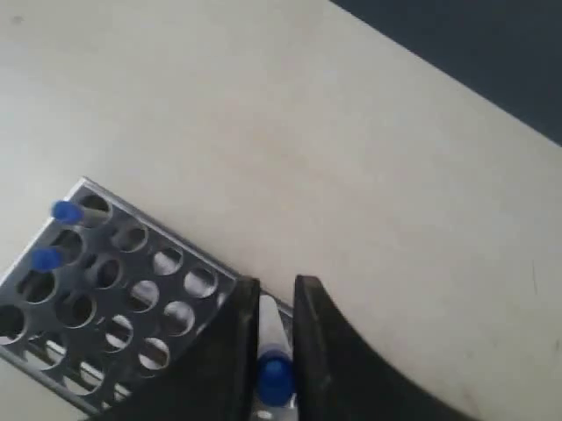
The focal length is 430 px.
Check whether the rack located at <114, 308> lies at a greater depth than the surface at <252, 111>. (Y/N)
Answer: N
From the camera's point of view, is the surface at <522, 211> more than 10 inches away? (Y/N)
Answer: Y
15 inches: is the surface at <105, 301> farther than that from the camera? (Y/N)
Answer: N
